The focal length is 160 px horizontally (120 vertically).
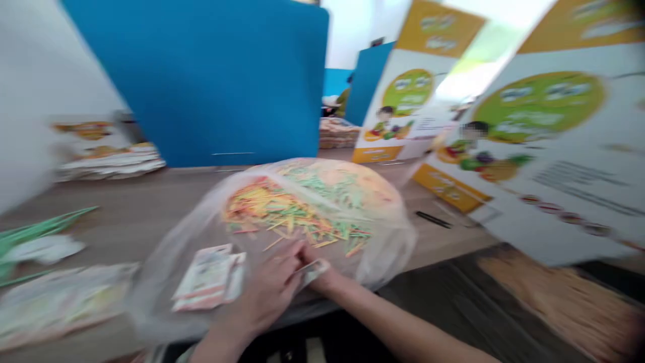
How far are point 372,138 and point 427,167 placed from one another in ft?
0.889

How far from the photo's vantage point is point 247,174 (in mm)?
499

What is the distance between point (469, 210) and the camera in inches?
20.52

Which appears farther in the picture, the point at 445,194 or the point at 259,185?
the point at 445,194

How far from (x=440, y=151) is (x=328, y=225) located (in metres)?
0.540

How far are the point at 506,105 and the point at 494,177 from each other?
24.6cm

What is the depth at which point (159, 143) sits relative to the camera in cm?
63.8

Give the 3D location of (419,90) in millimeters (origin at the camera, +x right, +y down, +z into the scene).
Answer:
(359, -422, 549)

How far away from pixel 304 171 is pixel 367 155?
0.379 meters

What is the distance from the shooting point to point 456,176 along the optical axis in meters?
0.530

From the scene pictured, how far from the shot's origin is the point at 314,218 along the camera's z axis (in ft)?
1.449

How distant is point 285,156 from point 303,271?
1.780 feet

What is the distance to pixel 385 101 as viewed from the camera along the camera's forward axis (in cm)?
55.2

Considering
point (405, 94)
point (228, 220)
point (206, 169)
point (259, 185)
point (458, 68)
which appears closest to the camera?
point (228, 220)

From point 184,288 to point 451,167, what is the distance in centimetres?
81.7

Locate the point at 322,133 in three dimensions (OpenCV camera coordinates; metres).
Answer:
(0.024, -0.332, 0.823)

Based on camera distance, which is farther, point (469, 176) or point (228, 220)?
point (469, 176)

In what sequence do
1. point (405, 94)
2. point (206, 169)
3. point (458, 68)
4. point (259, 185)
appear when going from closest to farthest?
point (259, 185) → point (405, 94) → point (206, 169) → point (458, 68)

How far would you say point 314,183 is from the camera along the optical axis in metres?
0.491

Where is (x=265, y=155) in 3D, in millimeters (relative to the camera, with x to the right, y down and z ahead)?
(-217, -140, 661)

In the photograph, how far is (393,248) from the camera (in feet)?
1.229

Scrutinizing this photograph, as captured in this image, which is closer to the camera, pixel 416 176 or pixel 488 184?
pixel 488 184

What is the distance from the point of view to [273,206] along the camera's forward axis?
0.460 meters
